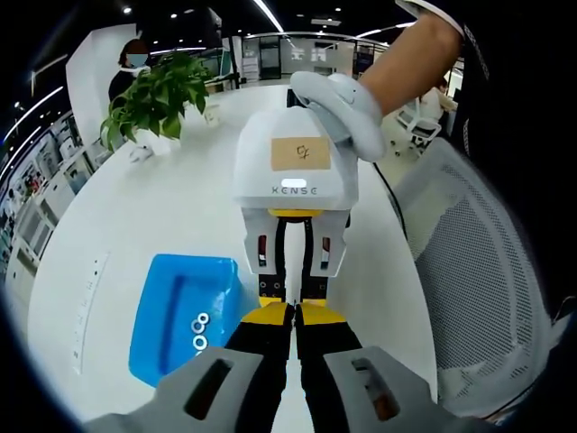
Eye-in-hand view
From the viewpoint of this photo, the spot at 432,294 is 0.222 meters away.
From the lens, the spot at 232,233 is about 0.292 meters away.
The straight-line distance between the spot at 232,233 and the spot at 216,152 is 0.300 meters.
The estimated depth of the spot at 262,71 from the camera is 4.592 meters.
